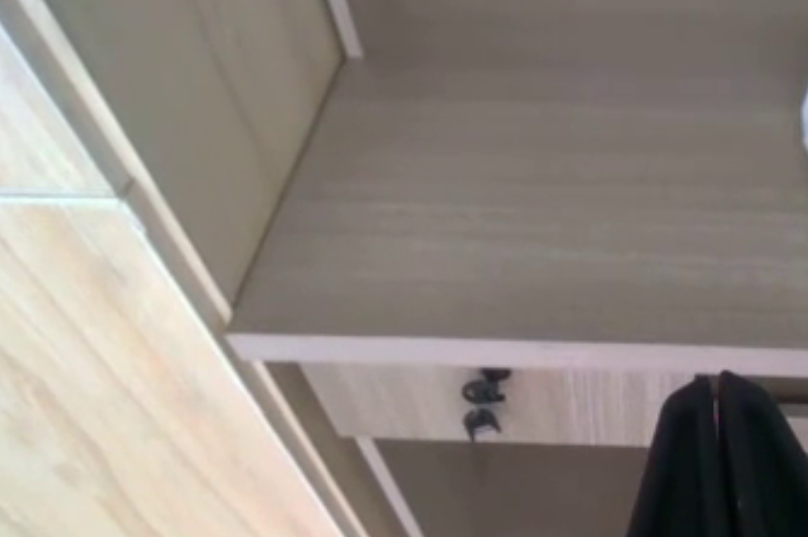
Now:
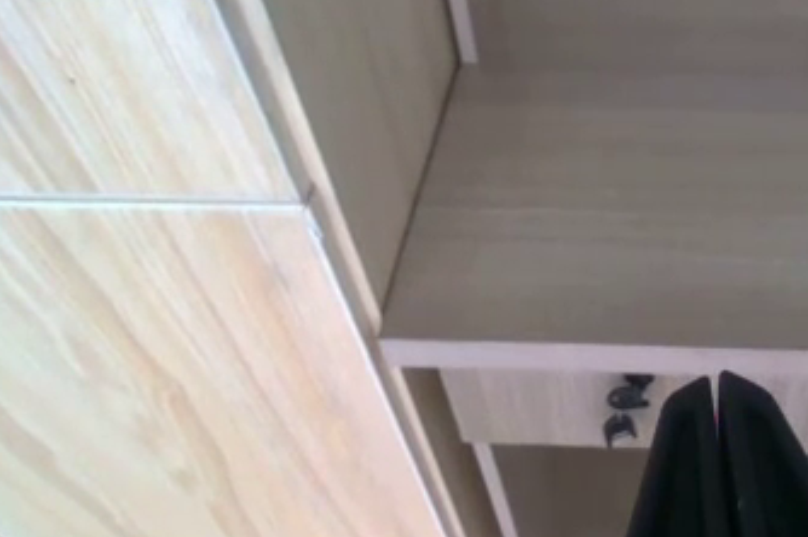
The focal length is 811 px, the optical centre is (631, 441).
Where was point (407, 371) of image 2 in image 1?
[270, 365]
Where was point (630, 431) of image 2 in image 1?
[493, 425]
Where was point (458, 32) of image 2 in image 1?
[337, 29]
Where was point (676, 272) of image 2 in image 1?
[529, 265]
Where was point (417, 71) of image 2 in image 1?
[279, 67]
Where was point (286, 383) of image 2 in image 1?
[145, 377]
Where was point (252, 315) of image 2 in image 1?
[95, 309]
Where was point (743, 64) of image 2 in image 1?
[628, 59]
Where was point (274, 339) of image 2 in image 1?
[123, 333]
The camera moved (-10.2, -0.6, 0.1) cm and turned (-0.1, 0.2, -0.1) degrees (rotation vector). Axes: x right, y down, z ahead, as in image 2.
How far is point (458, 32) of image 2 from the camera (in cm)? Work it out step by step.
Same point in image 1: (337, 29)
Lens distortion: small
Without the rotation = (337, 29) rotated by (0.1, -0.2, 0.1) degrees = (334, 26)
Parallax in x = 334 - 458 = -124 px
Pixels from centre = 334 - 631 = -297 px
Depth = (focal length * move right - pixels from centre * move ahead) / parallax = (811 * (-10.2) - (-297) * 0.1) / (-124) = (-8272.2 - (-29.7)) / (-124) = -8242.5 / (-124) = 66.5 cm
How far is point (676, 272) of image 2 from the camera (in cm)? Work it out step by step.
Same point in image 1: (529, 265)
Lens distortion: small
Without the rotation = (529, 265) rotated by (0.1, -0.2, 0.1) degrees = (526, 263)
Parallax in x = 526 - 676 = -150 px
Pixels from centre = 526 - 631 = -105 px
Depth = (focal length * move right - pixels from centre * move ahead) / parallax = (811 * (-10.2) - (-105) * 0.1) / (-150) = (-8272.2 - (-10.5)) / (-150) = -8261.7 / (-150) = 55.1 cm
